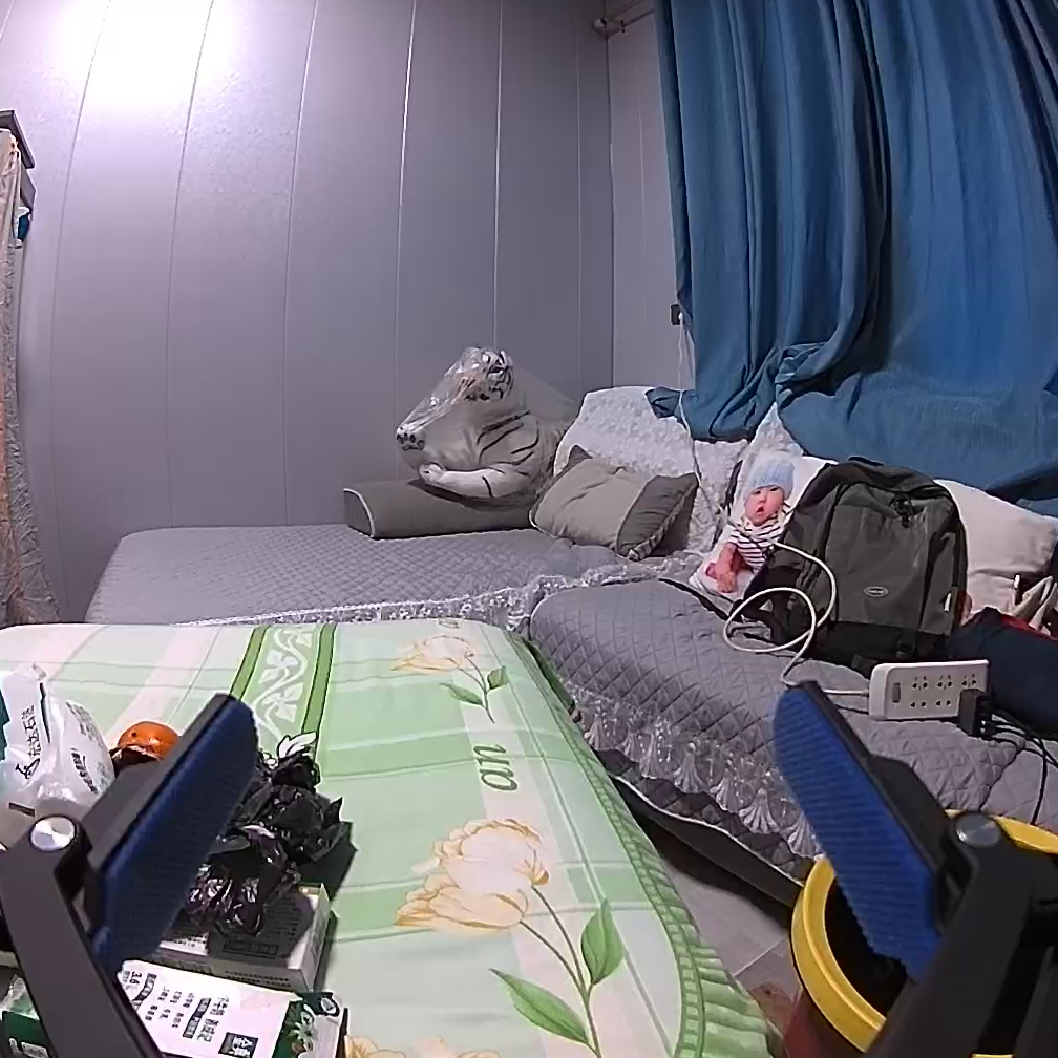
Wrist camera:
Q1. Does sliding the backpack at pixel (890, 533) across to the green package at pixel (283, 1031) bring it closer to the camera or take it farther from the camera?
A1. closer

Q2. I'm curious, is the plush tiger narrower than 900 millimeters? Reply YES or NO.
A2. YES.

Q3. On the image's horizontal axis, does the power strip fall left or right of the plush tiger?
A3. right

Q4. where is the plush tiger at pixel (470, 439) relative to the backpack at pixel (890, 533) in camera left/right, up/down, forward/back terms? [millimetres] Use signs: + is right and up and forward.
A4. [-851, 291, 1098]

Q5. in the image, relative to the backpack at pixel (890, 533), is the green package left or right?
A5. left

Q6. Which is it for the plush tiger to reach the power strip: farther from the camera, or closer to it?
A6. closer

